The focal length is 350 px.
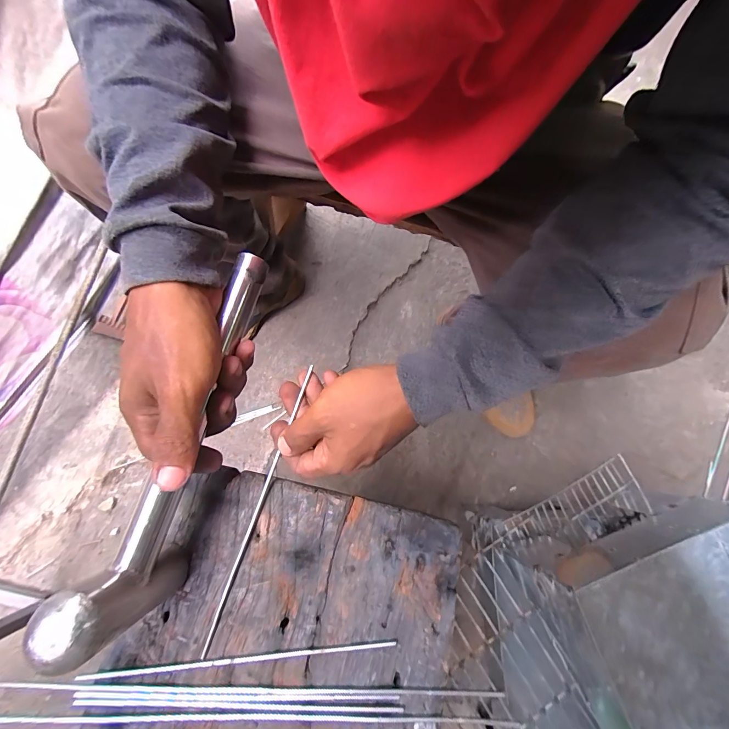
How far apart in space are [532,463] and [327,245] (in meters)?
0.63

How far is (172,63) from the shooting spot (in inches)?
8.92

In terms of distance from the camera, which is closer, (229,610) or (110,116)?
(110,116)

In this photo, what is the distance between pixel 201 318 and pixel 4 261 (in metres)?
0.48

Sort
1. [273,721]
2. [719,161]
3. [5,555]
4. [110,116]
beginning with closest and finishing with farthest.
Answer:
1. [719,161]
2. [110,116]
3. [273,721]
4. [5,555]

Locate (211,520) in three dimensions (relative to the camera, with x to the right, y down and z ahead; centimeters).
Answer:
(-12.2, 12.5, 27.6)

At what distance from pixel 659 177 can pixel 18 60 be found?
78.8cm

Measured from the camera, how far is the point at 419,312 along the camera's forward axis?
2.480 feet

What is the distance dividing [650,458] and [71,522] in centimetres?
110.4

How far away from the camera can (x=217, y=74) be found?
0.25 metres

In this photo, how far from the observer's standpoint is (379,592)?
0.859ft

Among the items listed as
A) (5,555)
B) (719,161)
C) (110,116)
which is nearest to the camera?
(719,161)

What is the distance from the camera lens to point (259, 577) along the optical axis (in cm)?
26.5

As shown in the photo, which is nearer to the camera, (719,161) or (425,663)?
(719,161)

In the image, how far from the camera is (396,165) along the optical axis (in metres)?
0.24

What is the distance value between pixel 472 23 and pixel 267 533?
32.5cm

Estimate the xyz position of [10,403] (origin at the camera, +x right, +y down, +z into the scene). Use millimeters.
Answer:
(-542, 60, 530)

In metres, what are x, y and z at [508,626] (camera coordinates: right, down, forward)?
(0.186, 0.340, 0.449)

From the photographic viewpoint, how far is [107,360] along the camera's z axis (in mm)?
711

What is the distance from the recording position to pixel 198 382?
0.683 feet

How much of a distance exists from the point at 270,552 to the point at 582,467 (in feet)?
2.15

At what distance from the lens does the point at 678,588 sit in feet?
1.24

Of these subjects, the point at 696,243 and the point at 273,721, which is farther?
the point at 273,721
